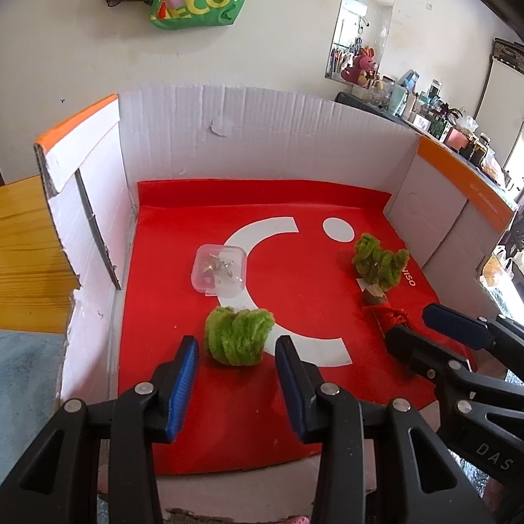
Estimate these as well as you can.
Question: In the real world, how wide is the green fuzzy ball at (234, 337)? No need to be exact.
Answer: 0.03 metres

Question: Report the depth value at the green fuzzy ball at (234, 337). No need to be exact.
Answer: 0.11 metres

